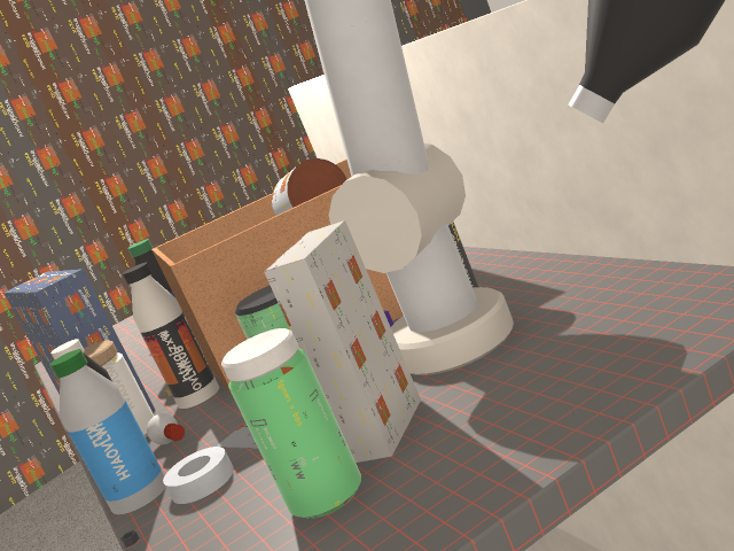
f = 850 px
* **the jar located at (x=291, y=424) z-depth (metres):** 0.609
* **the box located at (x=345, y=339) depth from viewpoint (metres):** 0.660
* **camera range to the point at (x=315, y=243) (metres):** 0.669
